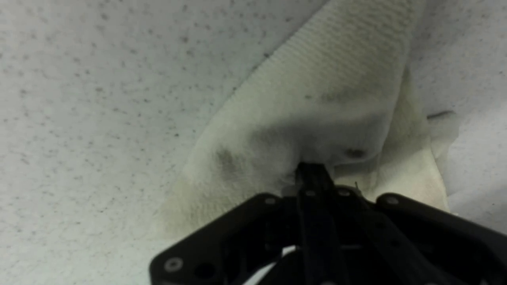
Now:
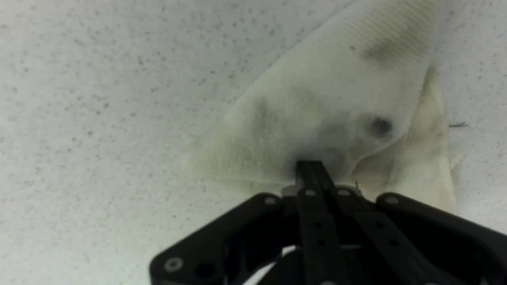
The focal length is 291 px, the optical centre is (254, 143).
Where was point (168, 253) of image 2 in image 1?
on the gripper
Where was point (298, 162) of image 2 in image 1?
moved
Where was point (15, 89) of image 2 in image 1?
out of view
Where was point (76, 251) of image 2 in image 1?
out of view
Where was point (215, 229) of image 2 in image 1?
on the gripper
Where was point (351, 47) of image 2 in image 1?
moved
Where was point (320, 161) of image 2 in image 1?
moved
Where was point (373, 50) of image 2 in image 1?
moved
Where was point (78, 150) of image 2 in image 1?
out of view
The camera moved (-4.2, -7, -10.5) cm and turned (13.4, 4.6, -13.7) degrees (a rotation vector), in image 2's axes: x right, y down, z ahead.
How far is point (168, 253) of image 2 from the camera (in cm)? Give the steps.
Match in image 1: it moves with the camera, so can't triangulate
Estimated depth ≈ 9.1 cm
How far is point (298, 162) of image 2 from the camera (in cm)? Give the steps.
Match in image 1: it moved, so can't triangulate
Estimated depth ≈ 16.5 cm
